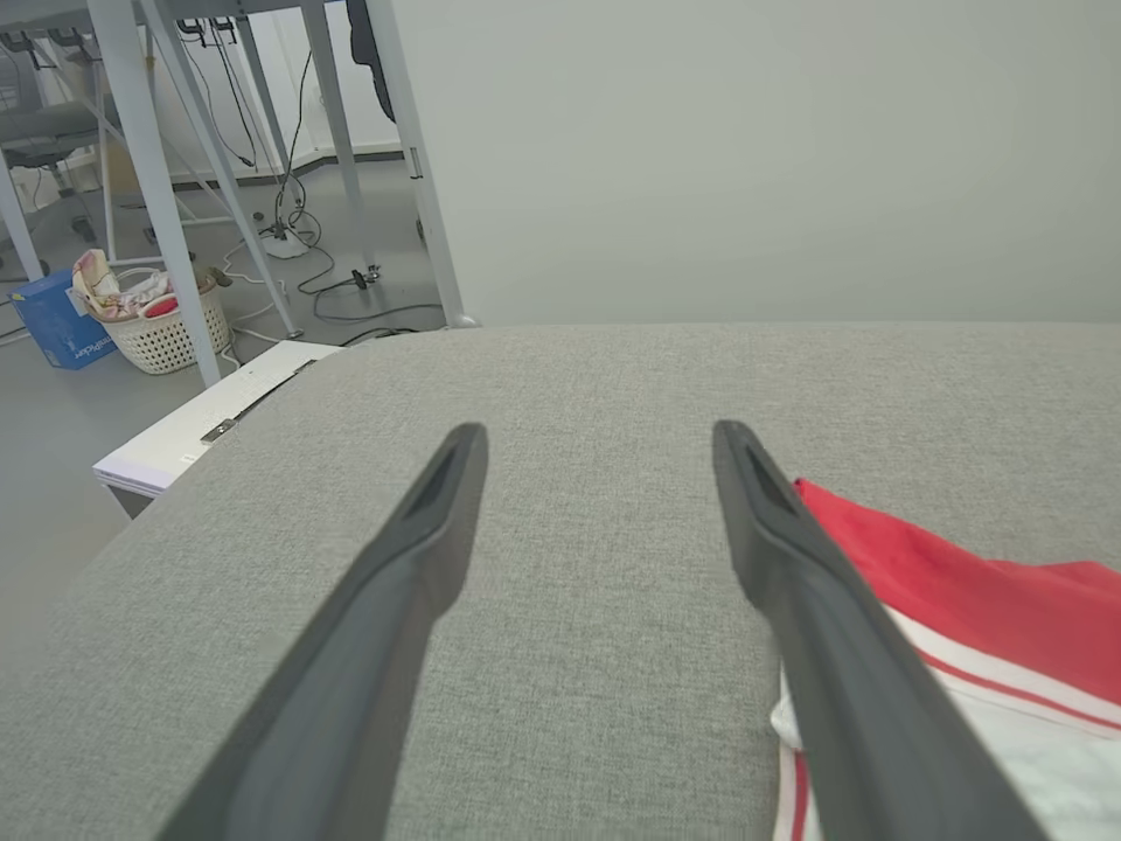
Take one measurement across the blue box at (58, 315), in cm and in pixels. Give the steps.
Real size ≈ 22.1 cm
Edge pixels: (38, 280), (87, 365)
Apparent size = √((87 − 38)² + (365 − 280)²) = 98 px
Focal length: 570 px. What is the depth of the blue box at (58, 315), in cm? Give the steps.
Depth = focal length × real size ÷ apparent size = 570 × 22.1 ÷ 98 = 128.5 cm
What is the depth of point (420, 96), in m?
0.606
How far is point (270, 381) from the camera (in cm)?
83.2
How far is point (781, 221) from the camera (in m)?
0.593
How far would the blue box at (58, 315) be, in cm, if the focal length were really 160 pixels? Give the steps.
Depth = focal length × real size ÷ apparent size = 160 × 22.1 ÷ 98 = 36.1 cm
